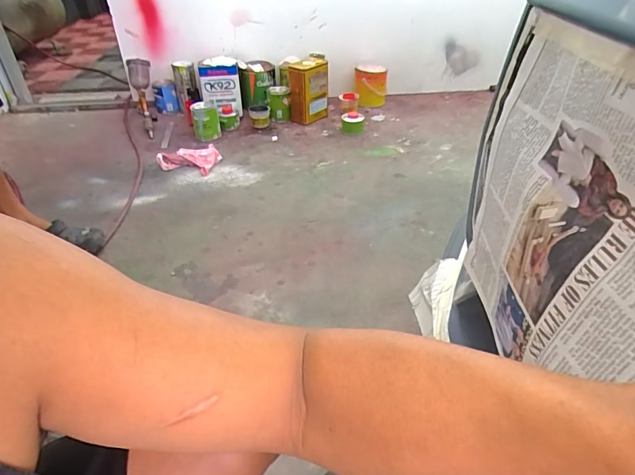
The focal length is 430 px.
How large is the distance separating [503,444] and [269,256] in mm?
1024

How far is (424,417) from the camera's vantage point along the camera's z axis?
22.0 centimetres

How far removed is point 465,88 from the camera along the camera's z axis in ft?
7.248

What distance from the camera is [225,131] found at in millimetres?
1854

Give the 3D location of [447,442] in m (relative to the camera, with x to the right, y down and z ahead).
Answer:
(0.064, 0.101, 0.213)

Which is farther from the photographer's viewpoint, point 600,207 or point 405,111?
point 405,111

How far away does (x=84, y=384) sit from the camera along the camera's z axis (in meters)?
0.201

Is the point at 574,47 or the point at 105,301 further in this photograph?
the point at 574,47

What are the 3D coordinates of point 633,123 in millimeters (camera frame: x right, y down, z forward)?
(208, -76, 284)

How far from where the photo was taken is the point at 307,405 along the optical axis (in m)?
0.267

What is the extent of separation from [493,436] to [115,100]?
2.350 m

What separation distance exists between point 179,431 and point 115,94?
237.4 centimetres

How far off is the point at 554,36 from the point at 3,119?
7.654 feet

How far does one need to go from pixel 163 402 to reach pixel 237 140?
1.623m

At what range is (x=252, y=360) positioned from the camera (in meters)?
0.247

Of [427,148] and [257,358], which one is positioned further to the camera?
[427,148]

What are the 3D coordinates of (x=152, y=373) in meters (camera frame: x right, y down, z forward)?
(-0.083, 0.068, 0.216)

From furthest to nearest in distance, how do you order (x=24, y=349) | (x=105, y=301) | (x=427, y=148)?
(x=427, y=148) > (x=105, y=301) > (x=24, y=349)

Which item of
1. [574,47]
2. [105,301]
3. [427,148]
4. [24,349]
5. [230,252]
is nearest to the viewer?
[24,349]

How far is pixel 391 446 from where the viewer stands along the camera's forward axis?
0.229 meters

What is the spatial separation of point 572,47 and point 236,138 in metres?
1.533

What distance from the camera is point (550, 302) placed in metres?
0.344

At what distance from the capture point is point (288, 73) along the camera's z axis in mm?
1872
